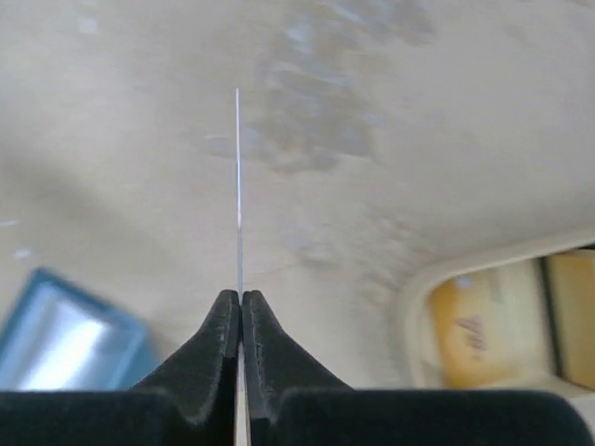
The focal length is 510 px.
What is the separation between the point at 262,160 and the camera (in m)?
0.341

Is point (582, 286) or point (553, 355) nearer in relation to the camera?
point (582, 286)

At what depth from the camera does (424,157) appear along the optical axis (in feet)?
1.163

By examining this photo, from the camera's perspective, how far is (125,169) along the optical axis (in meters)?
0.330

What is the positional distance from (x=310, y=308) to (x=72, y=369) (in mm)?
169

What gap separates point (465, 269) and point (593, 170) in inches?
4.70

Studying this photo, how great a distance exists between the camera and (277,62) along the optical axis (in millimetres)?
338

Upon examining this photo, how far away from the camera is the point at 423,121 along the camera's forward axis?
13.90 inches

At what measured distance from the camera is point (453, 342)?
35.9 centimetres

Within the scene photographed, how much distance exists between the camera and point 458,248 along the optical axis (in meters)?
0.362

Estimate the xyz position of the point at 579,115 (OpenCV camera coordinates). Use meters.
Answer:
(0.189, -0.072, 0.366)

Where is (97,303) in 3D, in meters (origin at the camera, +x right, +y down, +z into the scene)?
(-0.136, 0.055, 0.332)

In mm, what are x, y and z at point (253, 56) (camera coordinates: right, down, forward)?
(-30, -108, 336)

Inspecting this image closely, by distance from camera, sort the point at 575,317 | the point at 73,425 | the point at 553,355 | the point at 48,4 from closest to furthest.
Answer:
the point at 73,425 → the point at 48,4 → the point at 575,317 → the point at 553,355

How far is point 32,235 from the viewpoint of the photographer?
0.324 meters

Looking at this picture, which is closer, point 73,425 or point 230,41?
point 73,425

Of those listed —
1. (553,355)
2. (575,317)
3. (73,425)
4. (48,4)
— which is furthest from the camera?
(553,355)

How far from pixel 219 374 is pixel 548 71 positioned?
0.355 m

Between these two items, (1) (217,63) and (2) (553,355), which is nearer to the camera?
(1) (217,63)

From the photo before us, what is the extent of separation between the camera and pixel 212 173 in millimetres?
337

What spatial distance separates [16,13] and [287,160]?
7.84 inches

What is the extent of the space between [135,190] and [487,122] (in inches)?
9.48

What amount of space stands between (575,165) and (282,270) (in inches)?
8.38
